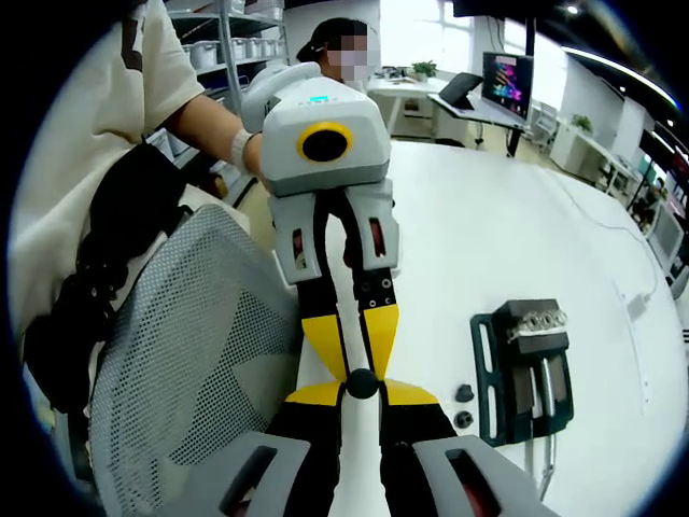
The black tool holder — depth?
169 millimetres
